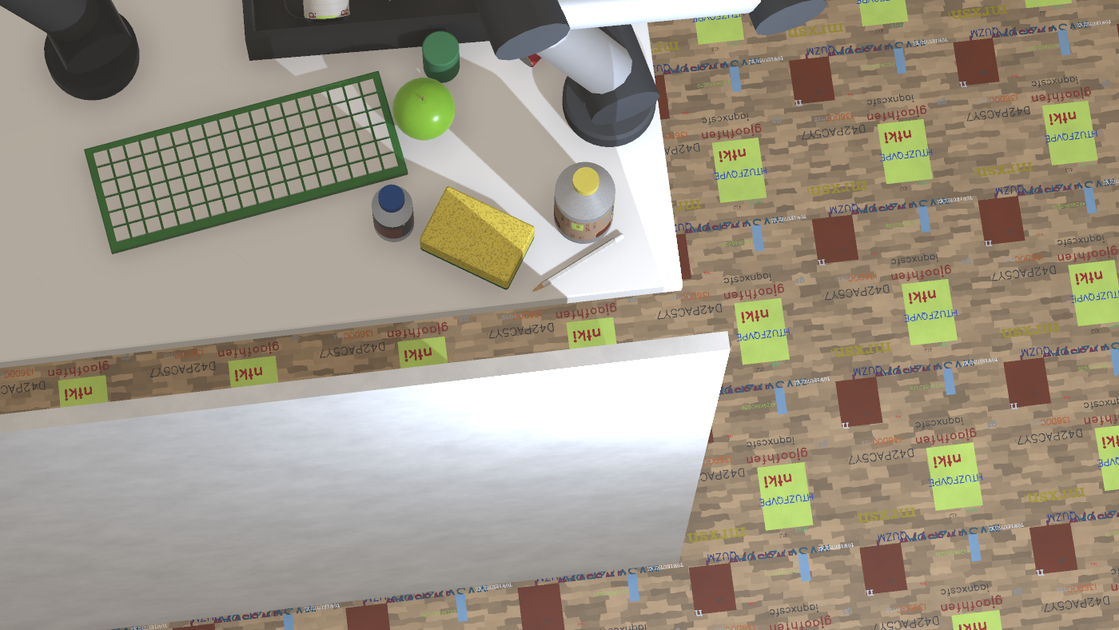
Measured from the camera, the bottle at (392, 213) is 4.20 metres away.
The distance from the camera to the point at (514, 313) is 5.11 metres.
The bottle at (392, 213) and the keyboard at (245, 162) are 0.21 metres apart.
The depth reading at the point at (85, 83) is 4.29 metres.
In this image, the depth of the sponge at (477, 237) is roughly 4.25 metres.
